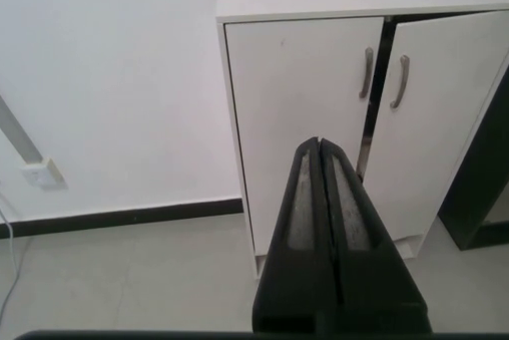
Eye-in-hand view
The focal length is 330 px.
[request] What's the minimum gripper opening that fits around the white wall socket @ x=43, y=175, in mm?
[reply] About 83 millimeters across.
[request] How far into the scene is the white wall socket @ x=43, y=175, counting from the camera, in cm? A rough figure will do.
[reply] The white wall socket @ x=43, y=175 sits about 84 centimeters away.
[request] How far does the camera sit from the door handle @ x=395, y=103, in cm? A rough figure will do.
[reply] Around 56 centimeters.
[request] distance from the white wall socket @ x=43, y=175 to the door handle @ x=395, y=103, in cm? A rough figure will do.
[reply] ~87 centimeters
